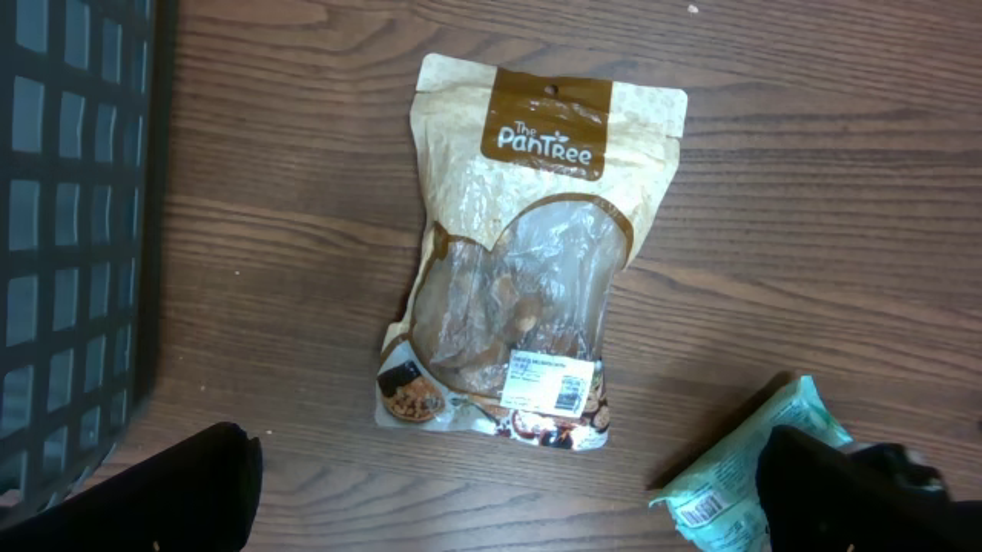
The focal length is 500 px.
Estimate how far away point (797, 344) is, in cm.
33.0
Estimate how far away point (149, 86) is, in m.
0.255
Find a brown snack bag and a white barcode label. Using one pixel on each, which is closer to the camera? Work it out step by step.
Brown snack bag: pixel (547, 151), depth ≈ 27.9 cm
White barcode label: pixel (700, 511), depth ≈ 31.3 cm
Comparison: 27.9 < 31.3
Closer to the camera: brown snack bag
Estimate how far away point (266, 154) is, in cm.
30.3
